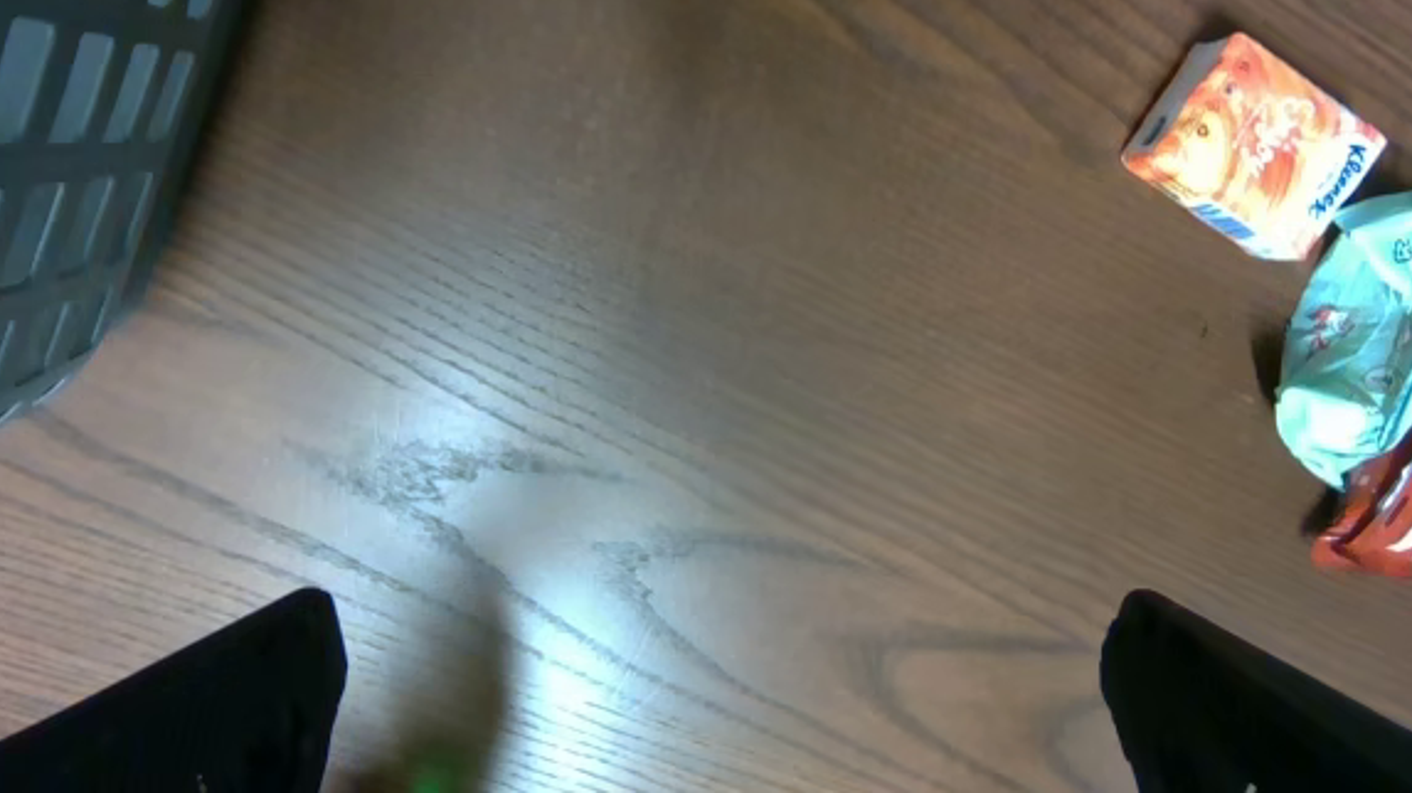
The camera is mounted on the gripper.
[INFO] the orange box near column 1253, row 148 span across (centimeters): 7
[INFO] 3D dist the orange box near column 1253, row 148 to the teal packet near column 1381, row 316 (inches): 3
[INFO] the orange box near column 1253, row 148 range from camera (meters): 0.28
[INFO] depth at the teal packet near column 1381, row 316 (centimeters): 30
